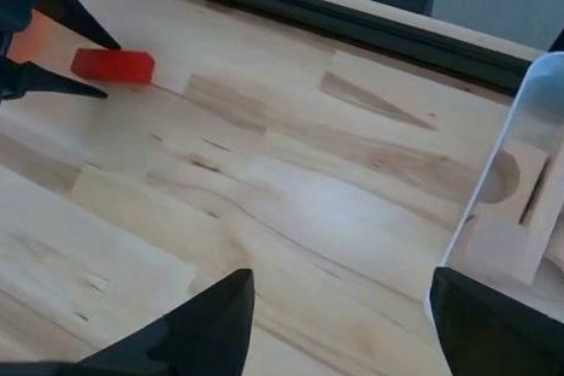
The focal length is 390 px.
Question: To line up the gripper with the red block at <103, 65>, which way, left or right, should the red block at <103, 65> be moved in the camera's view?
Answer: right

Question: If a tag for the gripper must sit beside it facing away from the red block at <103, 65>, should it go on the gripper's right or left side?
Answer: right

